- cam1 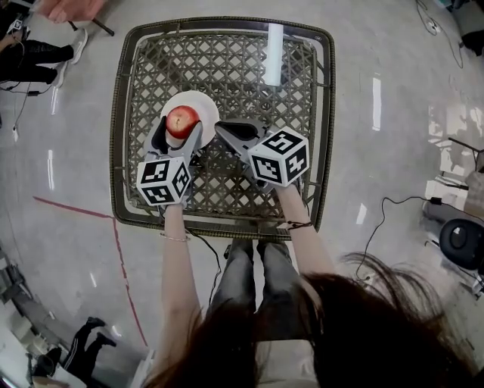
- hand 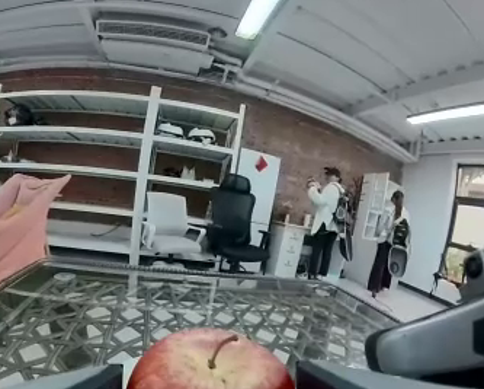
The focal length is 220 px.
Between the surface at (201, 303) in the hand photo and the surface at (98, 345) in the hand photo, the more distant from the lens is the surface at (201, 303) in the hand photo.
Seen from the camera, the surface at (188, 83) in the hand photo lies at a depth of 3.2 meters.
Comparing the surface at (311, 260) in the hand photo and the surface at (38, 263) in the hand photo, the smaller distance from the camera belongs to the surface at (38, 263) in the hand photo.
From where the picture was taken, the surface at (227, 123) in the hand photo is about 2.9 meters away.
